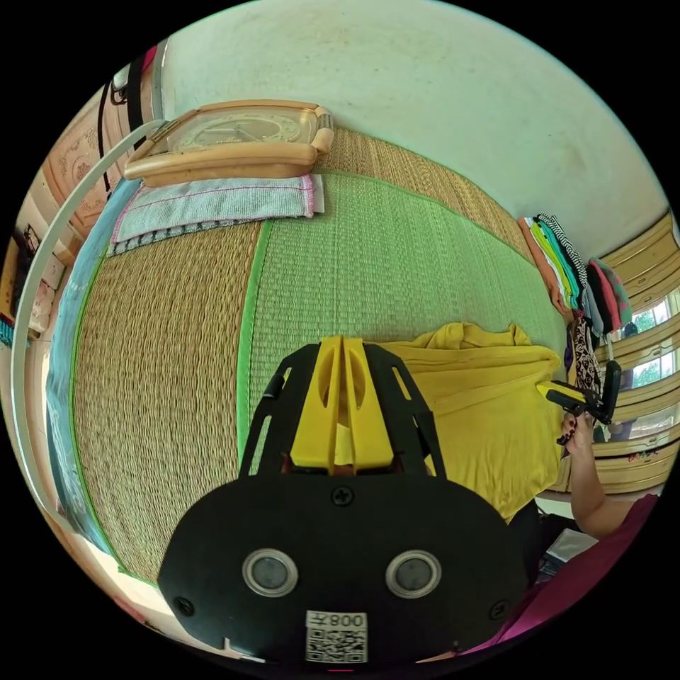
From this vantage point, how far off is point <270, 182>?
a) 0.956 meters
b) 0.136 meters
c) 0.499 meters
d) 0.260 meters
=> d
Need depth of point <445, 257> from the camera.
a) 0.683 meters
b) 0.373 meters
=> b
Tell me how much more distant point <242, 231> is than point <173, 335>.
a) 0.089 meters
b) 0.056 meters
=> b
